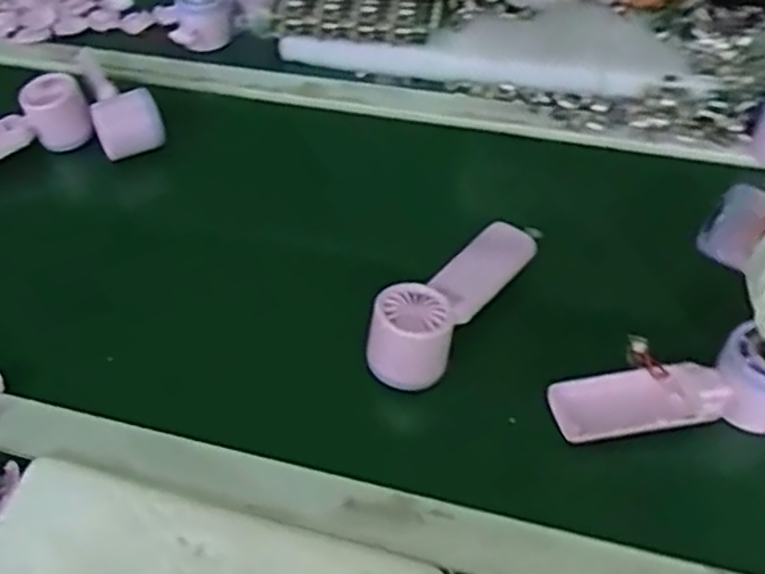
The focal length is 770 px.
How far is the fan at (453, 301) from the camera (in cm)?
56.8
